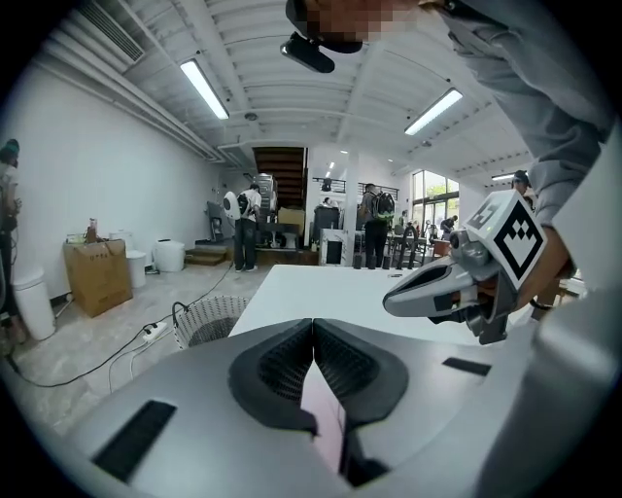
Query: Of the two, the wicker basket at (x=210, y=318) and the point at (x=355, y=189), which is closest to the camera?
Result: the wicker basket at (x=210, y=318)
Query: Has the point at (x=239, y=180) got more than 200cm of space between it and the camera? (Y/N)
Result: Y
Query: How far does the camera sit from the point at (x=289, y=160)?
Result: ~346.2cm
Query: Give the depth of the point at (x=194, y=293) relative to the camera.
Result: ~144.8cm
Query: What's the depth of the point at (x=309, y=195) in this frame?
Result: ~328.6cm
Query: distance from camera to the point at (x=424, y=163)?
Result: ~301.9cm
